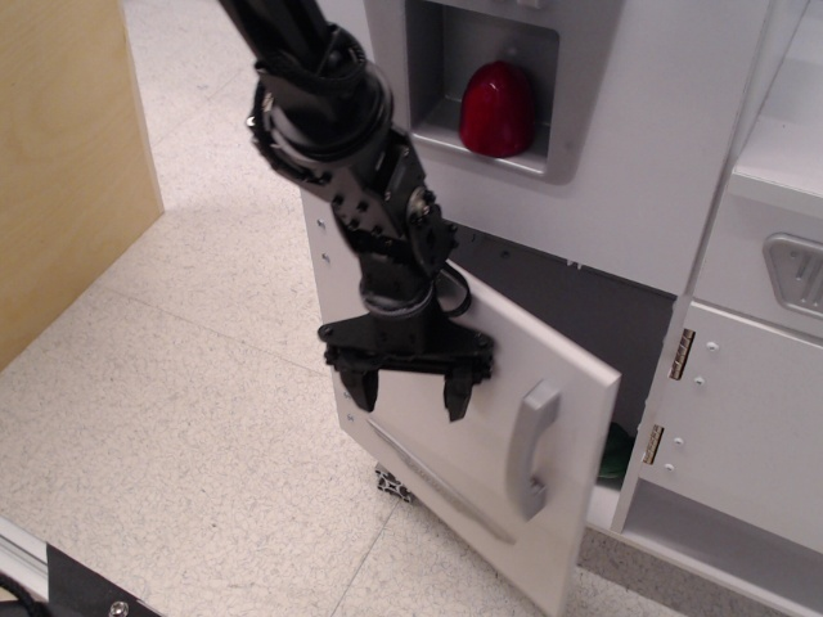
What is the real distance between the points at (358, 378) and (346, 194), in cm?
16.8
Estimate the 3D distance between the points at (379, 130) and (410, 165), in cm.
5.3
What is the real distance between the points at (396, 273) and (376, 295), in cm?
2.7
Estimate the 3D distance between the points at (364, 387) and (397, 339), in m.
0.057
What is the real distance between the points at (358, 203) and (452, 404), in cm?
18.0
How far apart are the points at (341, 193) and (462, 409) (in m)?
0.194
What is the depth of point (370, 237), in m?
0.397
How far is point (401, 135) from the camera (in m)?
0.333
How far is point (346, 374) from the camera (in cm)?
46.9
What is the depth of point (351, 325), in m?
0.462
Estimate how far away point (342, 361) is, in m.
0.464
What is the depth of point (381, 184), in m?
0.335
